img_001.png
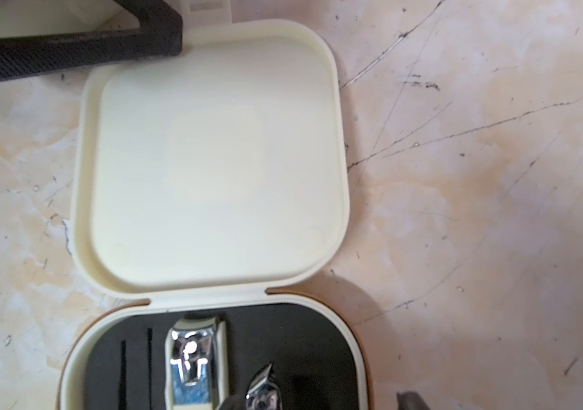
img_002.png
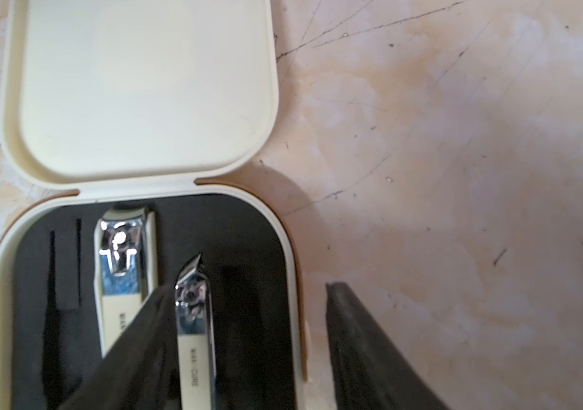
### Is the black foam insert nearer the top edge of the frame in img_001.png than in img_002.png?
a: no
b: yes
a

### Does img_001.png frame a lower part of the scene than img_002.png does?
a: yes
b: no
b

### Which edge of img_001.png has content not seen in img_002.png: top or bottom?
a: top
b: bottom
a

